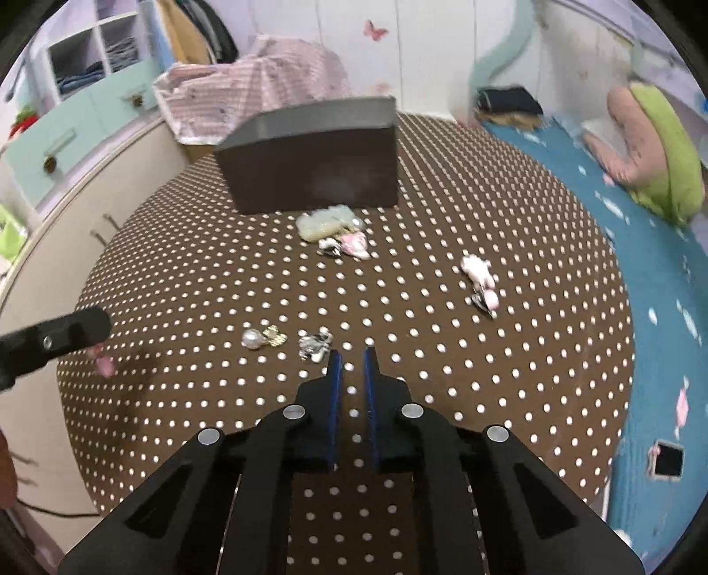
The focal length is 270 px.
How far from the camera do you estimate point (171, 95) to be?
25.59 inches

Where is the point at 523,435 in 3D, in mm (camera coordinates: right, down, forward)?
(83, 67, 98)

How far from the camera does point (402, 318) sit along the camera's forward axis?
14.8 centimetres

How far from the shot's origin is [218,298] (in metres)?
0.18

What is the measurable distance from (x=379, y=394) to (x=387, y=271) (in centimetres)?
9.4

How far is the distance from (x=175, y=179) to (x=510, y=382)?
0.47m

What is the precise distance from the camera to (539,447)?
0.09 metres

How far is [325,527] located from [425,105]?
5.562ft

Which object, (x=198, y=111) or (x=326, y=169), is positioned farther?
(x=198, y=111)

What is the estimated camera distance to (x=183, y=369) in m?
0.14

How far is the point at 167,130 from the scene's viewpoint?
72.9cm

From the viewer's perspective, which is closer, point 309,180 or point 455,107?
point 309,180

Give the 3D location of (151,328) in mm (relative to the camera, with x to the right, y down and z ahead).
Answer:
(-150, 26, 167)

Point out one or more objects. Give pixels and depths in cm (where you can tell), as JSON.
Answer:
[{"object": "pink clip", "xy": [478, 272], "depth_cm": 14.9}, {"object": "pearl earring", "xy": [252, 339], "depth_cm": 14.4}, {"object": "pale green ornament", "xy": [321, 224], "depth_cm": 19.3}, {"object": "cream cabinet", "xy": [67, 212]}, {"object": "dark open box", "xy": [310, 177], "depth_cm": 19.3}, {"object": "blue sheet", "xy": [620, 248]}]

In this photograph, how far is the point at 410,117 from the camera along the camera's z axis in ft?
1.10

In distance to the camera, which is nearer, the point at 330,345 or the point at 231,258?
the point at 330,345

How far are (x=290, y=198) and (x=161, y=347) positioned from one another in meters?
0.15

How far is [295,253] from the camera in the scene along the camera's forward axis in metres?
0.19
